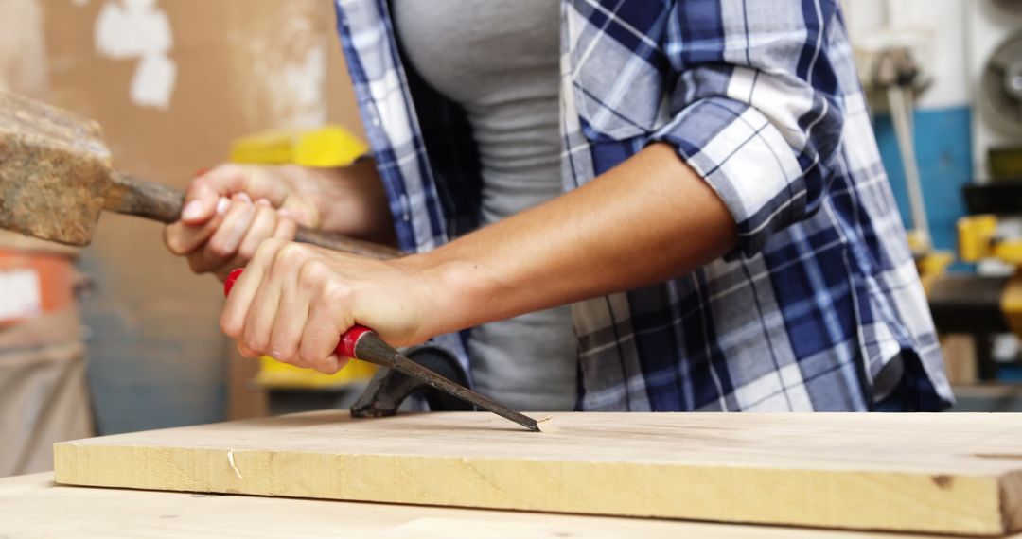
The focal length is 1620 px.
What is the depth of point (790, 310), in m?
1.100
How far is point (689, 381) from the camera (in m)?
1.119
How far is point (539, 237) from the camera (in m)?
0.992
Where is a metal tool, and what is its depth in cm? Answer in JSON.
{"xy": [401, 363], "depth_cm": 96.2}
